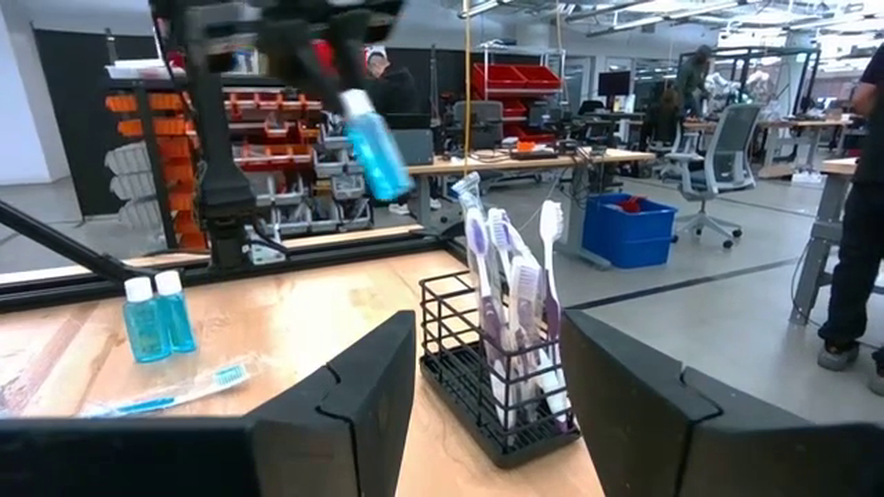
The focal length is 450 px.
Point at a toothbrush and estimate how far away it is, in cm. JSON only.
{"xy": [477, 235], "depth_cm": 28.8}
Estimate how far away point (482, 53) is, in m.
4.860
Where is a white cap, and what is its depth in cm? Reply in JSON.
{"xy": [140, 290], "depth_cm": 45.1}
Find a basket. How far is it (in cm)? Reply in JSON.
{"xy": [456, 370], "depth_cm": 43.4}
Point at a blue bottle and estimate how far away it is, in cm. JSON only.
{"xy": [148, 337], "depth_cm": 46.3}
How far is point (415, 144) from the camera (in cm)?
232.6
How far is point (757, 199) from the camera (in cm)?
471.3
